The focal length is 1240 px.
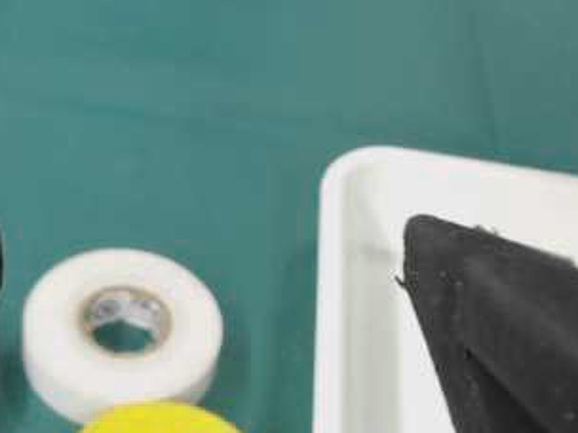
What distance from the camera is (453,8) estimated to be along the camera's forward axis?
685 millimetres

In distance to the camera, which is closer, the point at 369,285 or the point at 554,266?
the point at 554,266

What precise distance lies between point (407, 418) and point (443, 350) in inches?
13.13

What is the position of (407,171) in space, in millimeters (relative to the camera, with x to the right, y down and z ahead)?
(49, -19, 515)

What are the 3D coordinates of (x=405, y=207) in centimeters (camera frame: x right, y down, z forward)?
(4.9, -0.4, 52.6)

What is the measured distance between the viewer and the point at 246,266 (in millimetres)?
514

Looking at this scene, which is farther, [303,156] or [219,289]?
[303,156]

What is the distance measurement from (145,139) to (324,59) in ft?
0.386

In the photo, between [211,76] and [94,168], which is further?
[211,76]

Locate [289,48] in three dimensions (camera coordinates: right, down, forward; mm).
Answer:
(0, -86, 631)

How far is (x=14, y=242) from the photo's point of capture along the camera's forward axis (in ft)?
1.643

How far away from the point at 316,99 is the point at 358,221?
0.350 feet

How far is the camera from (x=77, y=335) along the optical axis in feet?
1.467

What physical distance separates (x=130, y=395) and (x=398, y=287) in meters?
0.138

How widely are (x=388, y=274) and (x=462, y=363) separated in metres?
0.391

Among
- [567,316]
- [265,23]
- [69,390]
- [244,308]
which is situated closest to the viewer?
[567,316]

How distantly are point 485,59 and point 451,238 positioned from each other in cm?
53.3

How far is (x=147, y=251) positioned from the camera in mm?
508

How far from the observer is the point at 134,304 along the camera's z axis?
47.3 centimetres

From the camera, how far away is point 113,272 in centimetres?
47.2

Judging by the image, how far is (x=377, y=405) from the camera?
471mm

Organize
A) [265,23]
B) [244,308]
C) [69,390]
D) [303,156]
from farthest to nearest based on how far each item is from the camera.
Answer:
1. [265,23]
2. [303,156]
3. [244,308]
4. [69,390]

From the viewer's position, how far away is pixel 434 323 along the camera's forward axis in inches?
5.68
